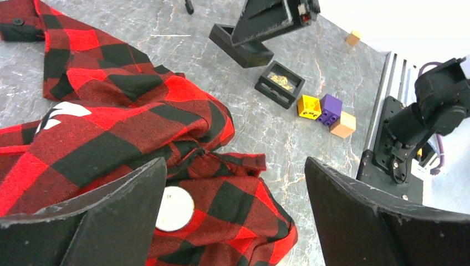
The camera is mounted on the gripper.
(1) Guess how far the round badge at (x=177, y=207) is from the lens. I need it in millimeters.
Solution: Roughly 229 millimeters from the viewpoint.
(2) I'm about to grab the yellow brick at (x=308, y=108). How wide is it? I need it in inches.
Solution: Something like 1.5 inches.
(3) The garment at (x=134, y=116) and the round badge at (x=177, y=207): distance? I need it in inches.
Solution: roughly 3.9 inches
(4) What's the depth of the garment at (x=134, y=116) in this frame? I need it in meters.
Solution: 0.178 meters.
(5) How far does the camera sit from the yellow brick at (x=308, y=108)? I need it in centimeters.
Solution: Looks like 39.9 centimeters.
